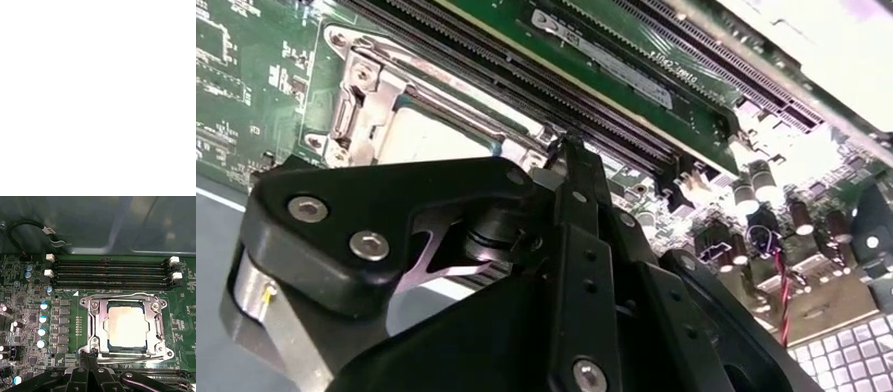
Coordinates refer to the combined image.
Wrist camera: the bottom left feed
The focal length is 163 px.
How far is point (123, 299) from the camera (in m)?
0.188
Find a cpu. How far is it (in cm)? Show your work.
Location: (127, 326)
Edge pixels: (107, 326), (148, 326)
Apparent size = 148 − 107 = 41 px
Real size ≈ 4.5 cm
Depth = focal length × real size ÷ apparent size = 163 × 4.5 ÷ 41 = 17.9 cm
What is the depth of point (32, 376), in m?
0.171
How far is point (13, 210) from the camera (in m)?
0.146
